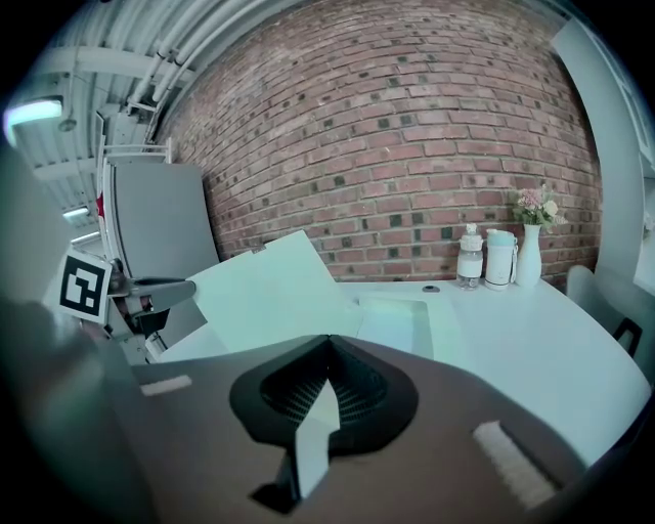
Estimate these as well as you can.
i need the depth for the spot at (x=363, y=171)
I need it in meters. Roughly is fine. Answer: 0.49 m
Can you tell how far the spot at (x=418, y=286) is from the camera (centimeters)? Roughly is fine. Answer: 49 cm
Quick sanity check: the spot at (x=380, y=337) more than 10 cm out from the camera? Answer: yes
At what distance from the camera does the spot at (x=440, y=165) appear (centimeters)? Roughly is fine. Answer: 40 cm
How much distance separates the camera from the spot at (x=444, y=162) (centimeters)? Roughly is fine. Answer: 39 cm
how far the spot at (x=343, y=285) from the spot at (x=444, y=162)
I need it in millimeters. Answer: 577 mm
